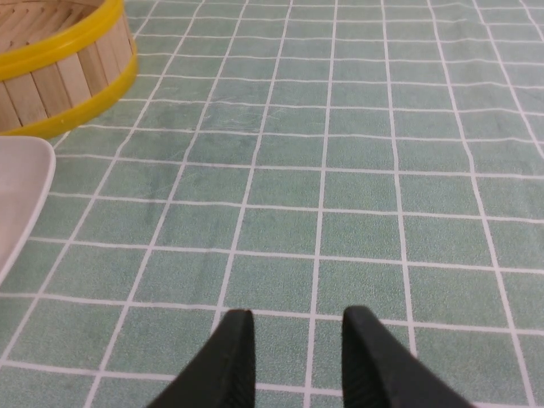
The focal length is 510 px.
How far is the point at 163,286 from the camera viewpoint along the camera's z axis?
0.275m

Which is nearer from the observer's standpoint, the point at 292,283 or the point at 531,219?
the point at 292,283

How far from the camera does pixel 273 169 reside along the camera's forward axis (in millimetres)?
346

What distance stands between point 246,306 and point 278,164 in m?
0.119

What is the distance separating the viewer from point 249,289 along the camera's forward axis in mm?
271

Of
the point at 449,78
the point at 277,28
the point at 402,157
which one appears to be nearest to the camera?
the point at 402,157

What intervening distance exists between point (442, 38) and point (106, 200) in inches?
13.29

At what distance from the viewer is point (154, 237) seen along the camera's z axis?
0.302m

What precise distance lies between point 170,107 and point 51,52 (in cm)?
9.2

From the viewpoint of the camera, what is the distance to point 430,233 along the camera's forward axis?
297mm

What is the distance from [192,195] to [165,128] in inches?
3.22

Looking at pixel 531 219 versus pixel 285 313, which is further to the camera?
pixel 531 219

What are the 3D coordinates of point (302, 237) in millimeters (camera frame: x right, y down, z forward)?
(18, 20, 298)

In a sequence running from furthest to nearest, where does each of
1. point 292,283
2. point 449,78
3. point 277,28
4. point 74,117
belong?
point 277,28 → point 449,78 → point 74,117 → point 292,283

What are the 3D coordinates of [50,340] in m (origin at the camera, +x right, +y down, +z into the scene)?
(-0.109, 0.067, 0.253)

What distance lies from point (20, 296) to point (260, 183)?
15.3 cm

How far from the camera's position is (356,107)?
399 millimetres

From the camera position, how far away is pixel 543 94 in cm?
40.0

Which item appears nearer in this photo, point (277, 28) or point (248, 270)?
point (248, 270)

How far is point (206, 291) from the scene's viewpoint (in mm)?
272

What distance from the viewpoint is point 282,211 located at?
0.315 meters

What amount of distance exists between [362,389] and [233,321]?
30mm

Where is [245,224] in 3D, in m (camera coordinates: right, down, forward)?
(-0.016, 0.012, 0.308)
